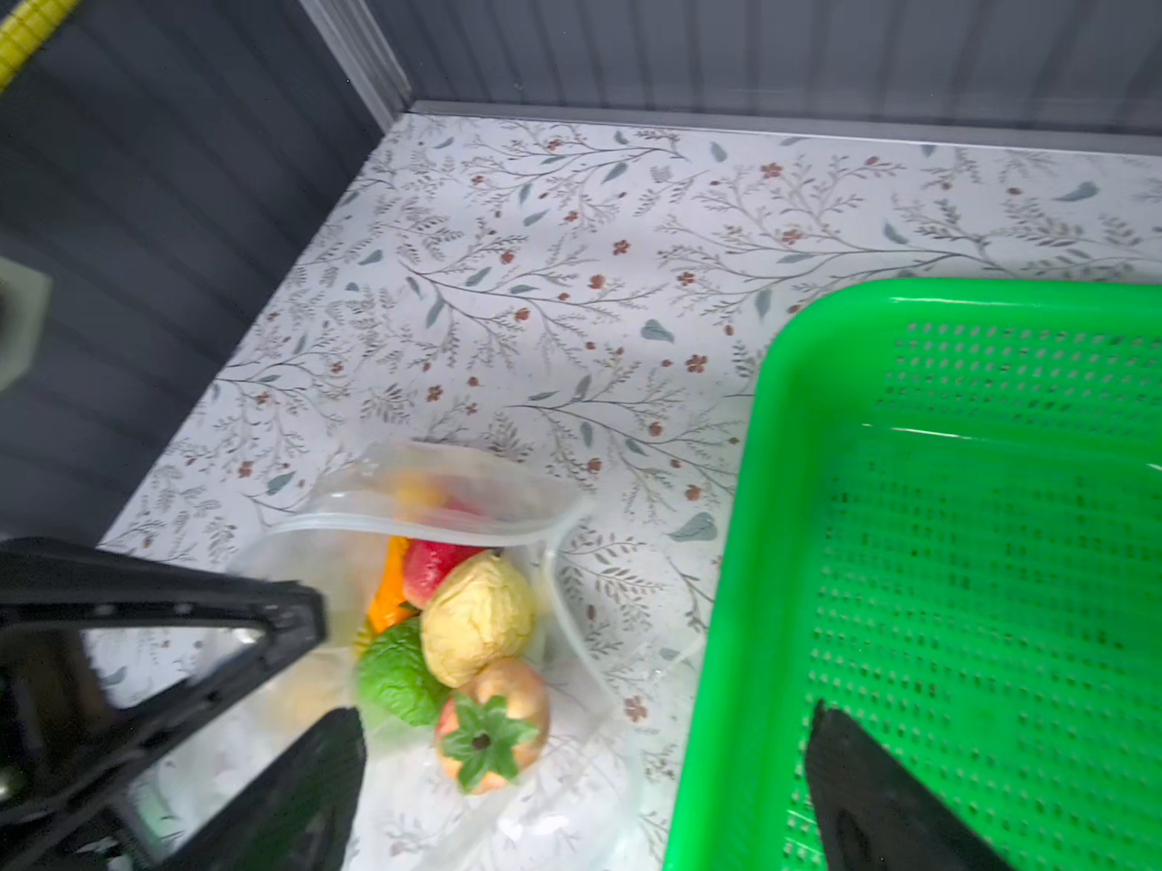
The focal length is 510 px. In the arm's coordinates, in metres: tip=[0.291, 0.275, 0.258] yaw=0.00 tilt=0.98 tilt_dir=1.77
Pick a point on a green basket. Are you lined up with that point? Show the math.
Green basket: pixel (1037, 547)
Spot straight below the gripper: (698, 733)
Offset right in the image ≈ 0.199 m
Offset up in the image ≈ 0.085 m
Image right, in the arm's axes = (cos(yaw), sin(yaw)) = (cos(0.00), sin(0.00)) = (1.000, 0.000)
Image up, in the arm's axes = (-sin(yaw), cos(yaw)) = (0.000, 1.000)
Move = offset right · image right + offset up · image up = 0.199 · (1.000, 0.000) + 0.085 · (0.000, 1.000) = (0.199, 0.085) m
Goal = tip + move = (0.291, 0.275) + (0.199, 0.085) = (0.490, 0.360) m
Distance to move = √(0.199² + 0.085²) = 0.216 m
Lined up (within 0.02 m)? 0.216 ≥ 0.02, so no
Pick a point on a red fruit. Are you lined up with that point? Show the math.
Red fruit: pixel (432, 560)
Spot straight below the gripper: (698, 733)
Offset right in the image ≈ -0.158 m
Offset up in the image ≈ 0.096 m
Image right, in the arm's axes = (cos(yaw), sin(yaw)) = (cos(0.00), sin(0.00)) = (1.000, 0.000)
Image up, in the arm's axes = (-sin(yaw), cos(yaw)) = (0.000, 1.000)
Move = offset right · image right + offset up · image up = -0.158 · (1.000, 0.000) + 0.096 · (0.000, 1.000) = (-0.158, 0.096) m
Goal = tip + move = (0.291, 0.275) + (-0.158, 0.096) = (0.133, 0.371) m
Distance to move = √((-0.158)² + 0.096²) = 0.185 m
Lined up (within 0.02 m)? 0.185 ≥ 0.02, so no
